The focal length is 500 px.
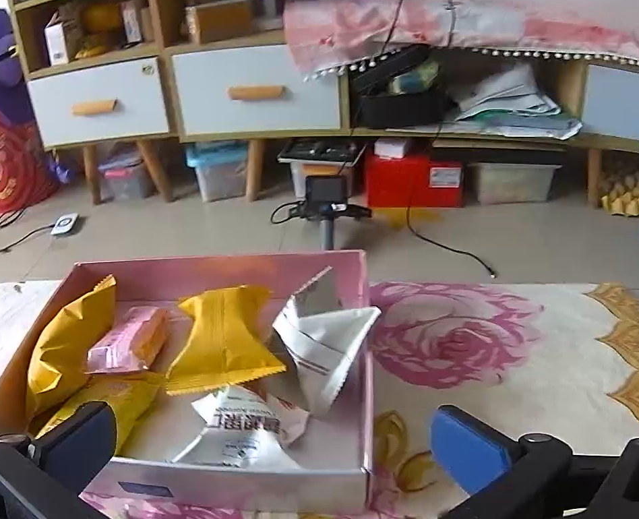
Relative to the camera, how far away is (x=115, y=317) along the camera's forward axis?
39.0 cm

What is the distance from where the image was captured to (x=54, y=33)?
3.294 feet

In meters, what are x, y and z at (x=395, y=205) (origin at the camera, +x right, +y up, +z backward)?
(0.179, 0.127, -1.171)

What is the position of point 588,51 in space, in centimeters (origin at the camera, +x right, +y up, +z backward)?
(59.4, 45.9, -91.6)

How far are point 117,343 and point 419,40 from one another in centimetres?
89.9

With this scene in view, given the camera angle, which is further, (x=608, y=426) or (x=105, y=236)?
(x=105, y=236)

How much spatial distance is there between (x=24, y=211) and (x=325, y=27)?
1.006 meters

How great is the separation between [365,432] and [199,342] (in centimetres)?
12.0

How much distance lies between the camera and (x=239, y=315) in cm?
32.3

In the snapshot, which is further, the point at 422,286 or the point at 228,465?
the point at 422,286

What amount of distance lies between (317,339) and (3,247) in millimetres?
1198

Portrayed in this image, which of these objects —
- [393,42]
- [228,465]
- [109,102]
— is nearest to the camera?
[228,465]

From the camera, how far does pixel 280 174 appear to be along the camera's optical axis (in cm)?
127.9

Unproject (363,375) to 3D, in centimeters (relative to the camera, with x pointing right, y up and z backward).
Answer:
(2.8, -7.1, -30.4)

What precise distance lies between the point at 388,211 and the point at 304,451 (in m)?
0.928

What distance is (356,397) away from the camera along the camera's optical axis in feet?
1.045

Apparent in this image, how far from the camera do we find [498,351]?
1.169 feet

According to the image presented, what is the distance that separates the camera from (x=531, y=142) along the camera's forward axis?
3.422 ft

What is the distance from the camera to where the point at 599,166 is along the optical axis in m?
1.093

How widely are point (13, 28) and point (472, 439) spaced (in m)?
1.321

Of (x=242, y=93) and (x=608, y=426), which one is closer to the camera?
(x=608, y=426)

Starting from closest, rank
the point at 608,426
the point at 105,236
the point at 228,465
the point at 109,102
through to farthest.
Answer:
the point at 228,465 → the point at 608,426 → the point at 109,102 → the point at 105,236

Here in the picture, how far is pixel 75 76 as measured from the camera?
3.387 feet
